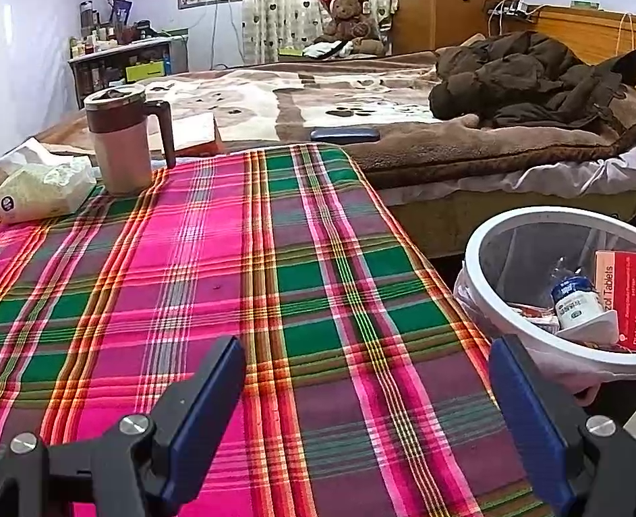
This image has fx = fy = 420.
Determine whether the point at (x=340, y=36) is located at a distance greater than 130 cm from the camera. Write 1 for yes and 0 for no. 1
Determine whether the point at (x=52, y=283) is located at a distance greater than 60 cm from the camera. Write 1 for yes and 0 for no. 0
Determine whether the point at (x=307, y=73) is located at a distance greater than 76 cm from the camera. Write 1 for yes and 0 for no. 1
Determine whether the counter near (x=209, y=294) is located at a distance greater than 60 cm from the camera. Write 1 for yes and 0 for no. 0
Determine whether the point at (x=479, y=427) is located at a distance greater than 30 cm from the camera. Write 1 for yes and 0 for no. 0
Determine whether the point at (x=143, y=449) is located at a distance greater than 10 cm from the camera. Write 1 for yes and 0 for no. 0
